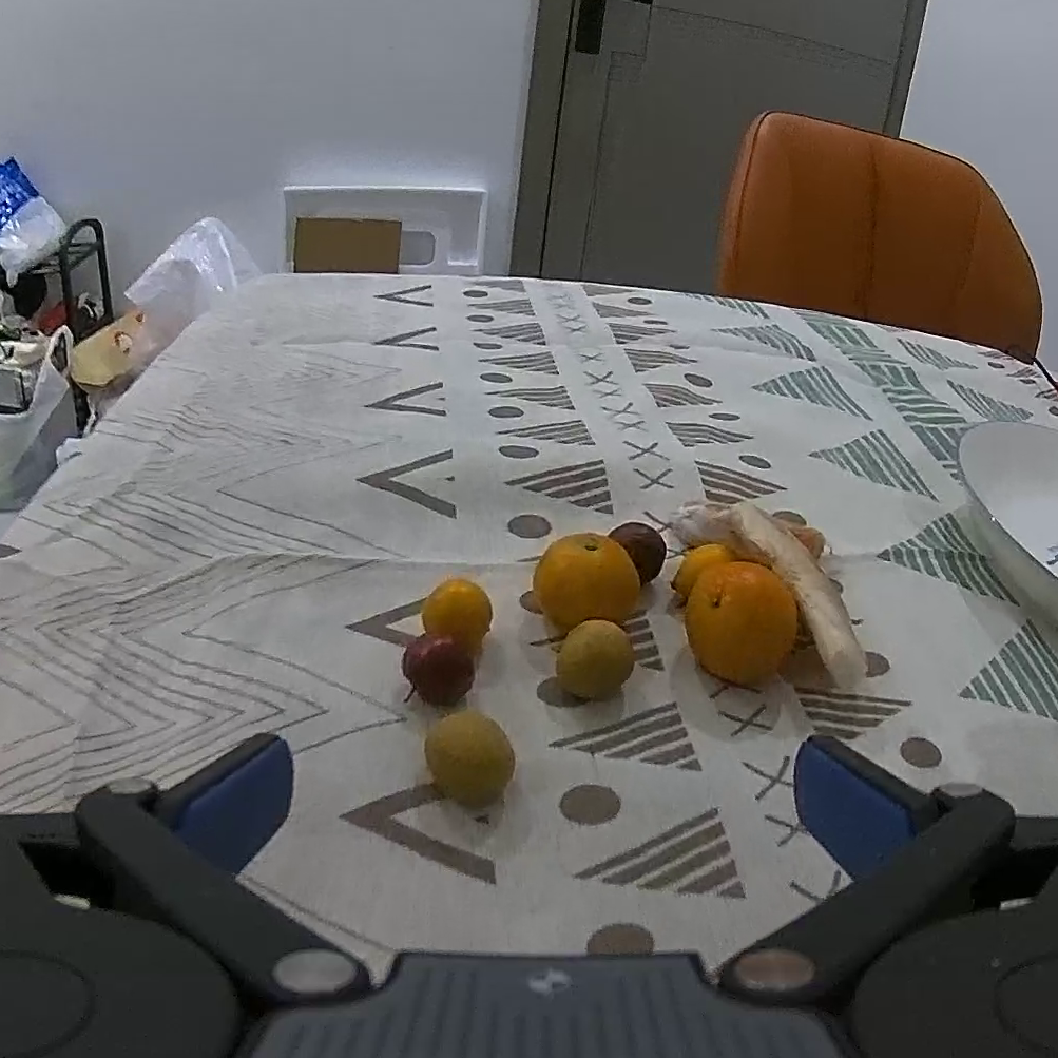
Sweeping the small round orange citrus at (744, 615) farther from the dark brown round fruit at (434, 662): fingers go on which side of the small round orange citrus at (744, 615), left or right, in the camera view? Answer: left
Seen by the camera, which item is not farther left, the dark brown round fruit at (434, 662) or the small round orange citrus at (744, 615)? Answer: the small round orange citrus
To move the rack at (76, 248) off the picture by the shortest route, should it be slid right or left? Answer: left
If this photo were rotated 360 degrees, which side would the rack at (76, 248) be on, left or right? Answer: left
